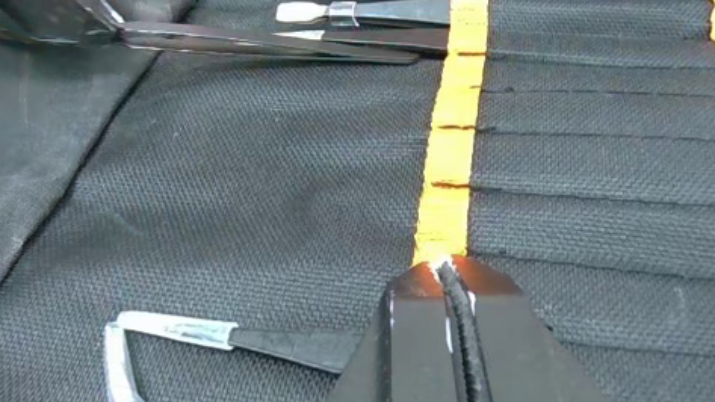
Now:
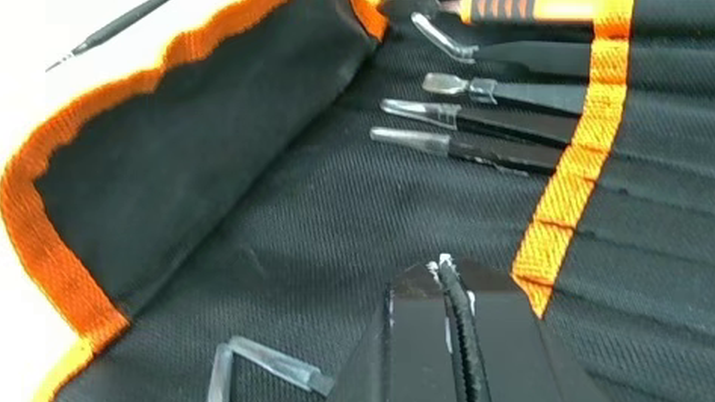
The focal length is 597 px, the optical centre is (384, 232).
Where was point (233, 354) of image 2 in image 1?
[125, 331]
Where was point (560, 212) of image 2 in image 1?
[456, 115]
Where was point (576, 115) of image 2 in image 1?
[445, 25]
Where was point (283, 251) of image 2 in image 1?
[158, 207]
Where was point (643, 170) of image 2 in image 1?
[522, 65]
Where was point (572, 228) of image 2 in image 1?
[473, 128]
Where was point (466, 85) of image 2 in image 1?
[325, 10]
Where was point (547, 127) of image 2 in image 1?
[420, 39]
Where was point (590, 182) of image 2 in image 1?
[476, 83]
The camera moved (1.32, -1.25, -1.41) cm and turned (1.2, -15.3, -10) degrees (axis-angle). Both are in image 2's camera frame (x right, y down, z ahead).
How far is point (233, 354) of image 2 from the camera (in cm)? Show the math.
In image 1: (125, 331)
Lens distortion: small
Without the rotation = (125, 331) rotated by (-1.2, 15.3, 10) degrees = (284, 306)
Shift in x = 284 - 233 = 51 px
Pixels from centre = 284 - 384 = -100 px
Depth = (focal length * move right - pixels from centre * move ahead) / shift = (597 * 1.32 - (-100) * (-1.41)) / 51 = (788.04 - 141) / 51 = 647.04 / 51 = 12.7 cm
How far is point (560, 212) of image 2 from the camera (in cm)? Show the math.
In image 1: (456, 115)
Lens distortion: small
Without the rotation = (456, 115) rotated by (-1.2, 15.3, 10) degrees = (646, 149)
Shift in x = 646 - 560 = 86 px
Pixels from centre = 646 - 384 = 262 px
Depth = (focal length * move right - pixels from centre * move ahead) / shift = (597 * 1.32 - 262 * (-1.41)) / 86 = (788.04 - (-369.42)) / 86 = 1157.46 / 86 = 13.5 cm
